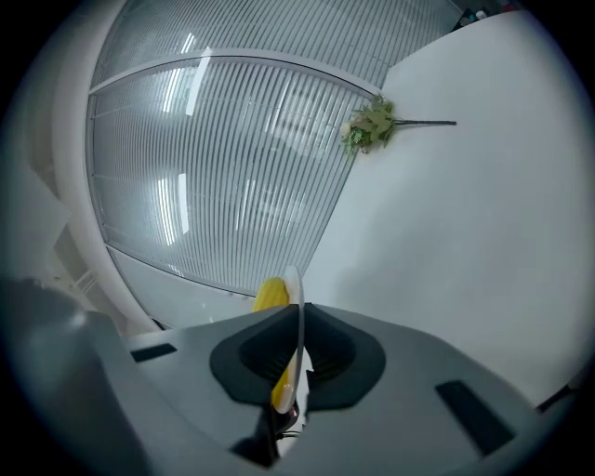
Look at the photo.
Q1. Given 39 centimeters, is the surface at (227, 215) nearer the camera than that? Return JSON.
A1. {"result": false}

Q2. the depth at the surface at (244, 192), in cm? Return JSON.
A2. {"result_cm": 50.8}

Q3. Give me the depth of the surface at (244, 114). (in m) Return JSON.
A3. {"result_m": 0.371}

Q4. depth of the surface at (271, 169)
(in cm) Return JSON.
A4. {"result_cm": 47.5}

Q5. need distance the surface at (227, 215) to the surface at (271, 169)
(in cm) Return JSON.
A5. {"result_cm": 26.4}

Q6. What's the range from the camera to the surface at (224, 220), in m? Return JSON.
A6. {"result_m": 0.560}

